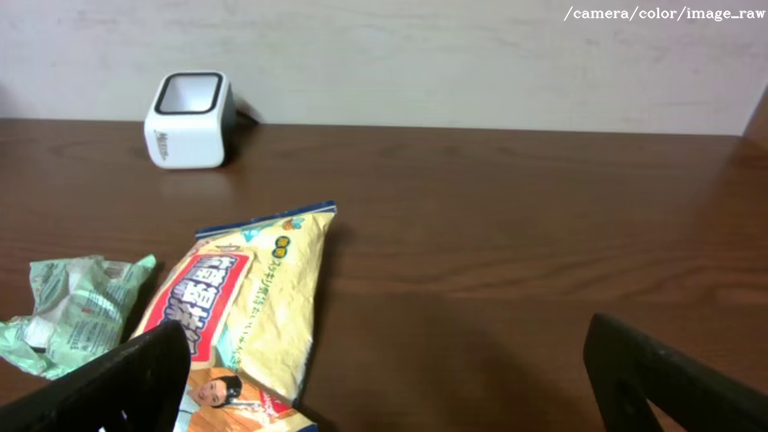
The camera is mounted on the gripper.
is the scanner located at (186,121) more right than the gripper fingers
no
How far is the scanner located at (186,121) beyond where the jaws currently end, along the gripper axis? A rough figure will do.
368 mm
